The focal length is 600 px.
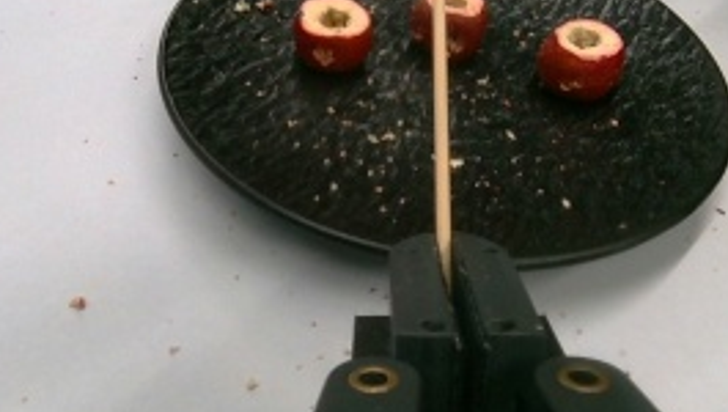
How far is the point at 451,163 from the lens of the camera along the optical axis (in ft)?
0.66

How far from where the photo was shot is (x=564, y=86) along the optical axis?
0.734 ft

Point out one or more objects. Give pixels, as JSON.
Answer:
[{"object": "wooden skewer", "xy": [438, 86]}]

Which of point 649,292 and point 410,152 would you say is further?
point 410,152

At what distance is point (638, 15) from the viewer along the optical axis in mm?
257

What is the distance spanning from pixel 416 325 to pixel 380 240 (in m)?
0.08

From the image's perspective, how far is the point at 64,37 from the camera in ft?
0.83

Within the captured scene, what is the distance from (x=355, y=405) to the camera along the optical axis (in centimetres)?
6.6

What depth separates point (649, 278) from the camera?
18.5cm

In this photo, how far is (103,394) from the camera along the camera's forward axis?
0.15 metres

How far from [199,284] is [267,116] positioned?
6.4cm

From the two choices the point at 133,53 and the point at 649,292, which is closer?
the point at 649,292

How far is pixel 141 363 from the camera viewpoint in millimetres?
157

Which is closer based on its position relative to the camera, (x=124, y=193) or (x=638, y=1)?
(x=124, y=193)

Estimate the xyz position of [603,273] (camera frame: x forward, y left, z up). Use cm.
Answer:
(18.6, -7.6, -2.1)

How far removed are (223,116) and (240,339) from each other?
75mm

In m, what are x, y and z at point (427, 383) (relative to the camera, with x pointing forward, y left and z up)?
(0.076, -0.008, -0.023)

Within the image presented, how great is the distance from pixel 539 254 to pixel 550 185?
1.59 inches
